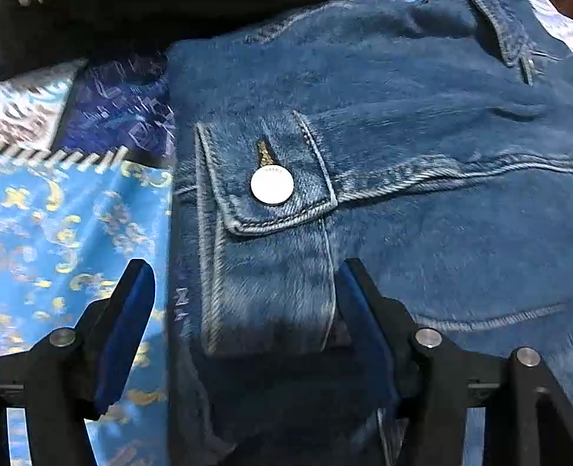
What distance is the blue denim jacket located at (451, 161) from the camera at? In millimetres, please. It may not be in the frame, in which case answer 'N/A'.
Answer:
About 163 mm from the camera.
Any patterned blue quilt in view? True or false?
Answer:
True
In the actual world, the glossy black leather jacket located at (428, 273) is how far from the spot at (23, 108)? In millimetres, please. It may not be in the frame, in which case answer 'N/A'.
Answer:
N/A
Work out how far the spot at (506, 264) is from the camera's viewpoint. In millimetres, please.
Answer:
Depth: 144 mm.
